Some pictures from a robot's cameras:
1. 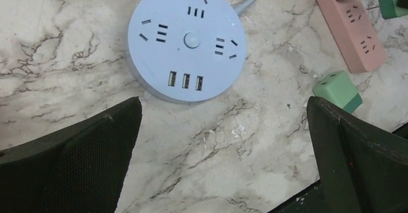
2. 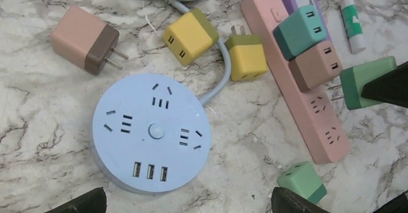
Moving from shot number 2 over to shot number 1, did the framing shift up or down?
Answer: down
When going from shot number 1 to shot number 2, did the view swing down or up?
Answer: up
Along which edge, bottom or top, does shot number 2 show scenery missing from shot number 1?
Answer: top
